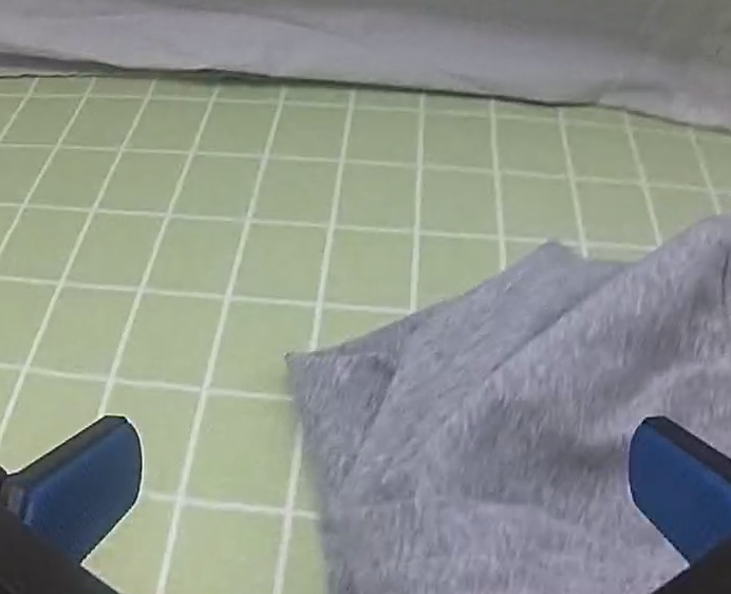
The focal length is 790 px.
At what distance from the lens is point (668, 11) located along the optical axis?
1.229 ft

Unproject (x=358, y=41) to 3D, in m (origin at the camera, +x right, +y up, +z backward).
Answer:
(-0.004, 0.138, -0.412)

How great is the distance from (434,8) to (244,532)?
11.13 inches

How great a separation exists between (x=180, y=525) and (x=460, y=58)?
0.282 metres

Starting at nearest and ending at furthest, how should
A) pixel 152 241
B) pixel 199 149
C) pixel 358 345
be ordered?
1. pixel 358 345
2. pixel 152 241
3. pixel 199 149

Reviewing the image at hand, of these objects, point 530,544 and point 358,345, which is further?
point 358,345

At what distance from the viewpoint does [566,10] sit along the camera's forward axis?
38.6 centimetres

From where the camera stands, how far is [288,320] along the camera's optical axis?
0.315 meters

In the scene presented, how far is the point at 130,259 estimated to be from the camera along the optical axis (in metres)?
0.335

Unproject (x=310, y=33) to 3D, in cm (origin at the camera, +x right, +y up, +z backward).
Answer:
(-3.1, 14.3, -41.3)

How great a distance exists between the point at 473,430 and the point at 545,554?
0.047 metres

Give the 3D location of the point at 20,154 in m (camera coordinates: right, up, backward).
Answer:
(-0.182, 0.072, -0.382)

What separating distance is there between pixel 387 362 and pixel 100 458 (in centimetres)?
16.5

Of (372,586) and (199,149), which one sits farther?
(199,149)

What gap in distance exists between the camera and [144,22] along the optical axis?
0.416m

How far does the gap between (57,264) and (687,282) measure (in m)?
0.257

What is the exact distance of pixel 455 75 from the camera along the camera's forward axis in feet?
1.356

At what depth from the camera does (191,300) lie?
320 millimetres

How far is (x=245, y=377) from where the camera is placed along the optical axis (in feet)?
0.970

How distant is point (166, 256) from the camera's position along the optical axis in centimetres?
33.7

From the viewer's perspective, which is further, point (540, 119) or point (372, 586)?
point (540, 119)

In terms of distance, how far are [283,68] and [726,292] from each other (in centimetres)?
27.6

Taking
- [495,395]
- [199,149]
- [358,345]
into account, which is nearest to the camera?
[495,395]
